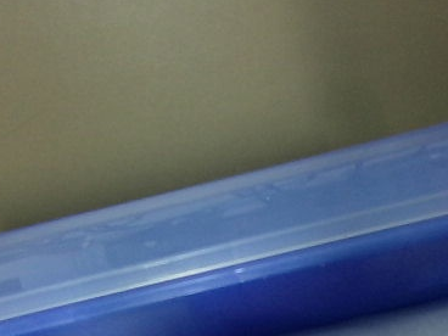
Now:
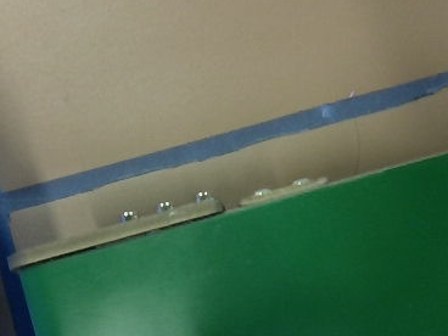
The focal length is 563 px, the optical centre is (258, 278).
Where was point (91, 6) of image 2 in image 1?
out of view
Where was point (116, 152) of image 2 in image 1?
out of view
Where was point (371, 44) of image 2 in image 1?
out of view
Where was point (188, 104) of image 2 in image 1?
out of view
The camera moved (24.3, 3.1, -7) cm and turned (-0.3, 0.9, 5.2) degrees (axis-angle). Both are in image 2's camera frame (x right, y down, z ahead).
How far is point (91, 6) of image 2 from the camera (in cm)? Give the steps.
In image 1: out of view, so can't triangulate
Estimated depth ≈ 26.9 cm
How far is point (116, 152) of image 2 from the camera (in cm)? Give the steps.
In image 1: out of view, so can't triangulate
Estimated depth ≈ 27.0 cm
